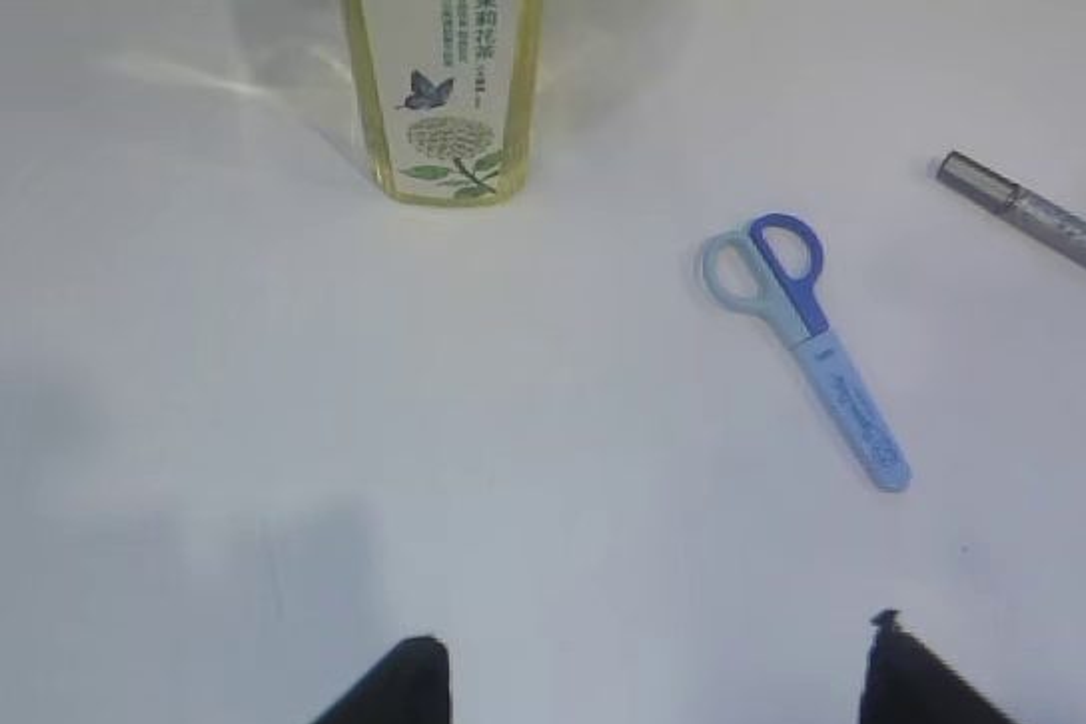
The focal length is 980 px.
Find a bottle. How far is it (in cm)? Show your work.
Location: (446, 68)
Edge pixels: (360, 102), (532, 102)
Apparent size = 532 - 360 = 172 px
True size: about 5.6 cm
Distance = focal length * true size / apparent size = 980 * 5.6 / 172 = 31.9 cm
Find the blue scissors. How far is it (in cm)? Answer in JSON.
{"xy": [787, 304], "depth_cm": 38.9}
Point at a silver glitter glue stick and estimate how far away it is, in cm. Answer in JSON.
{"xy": [991, 190], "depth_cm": 41.6}
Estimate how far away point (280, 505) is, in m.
0.341
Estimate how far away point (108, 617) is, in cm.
32.2
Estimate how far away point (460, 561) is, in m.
0.346
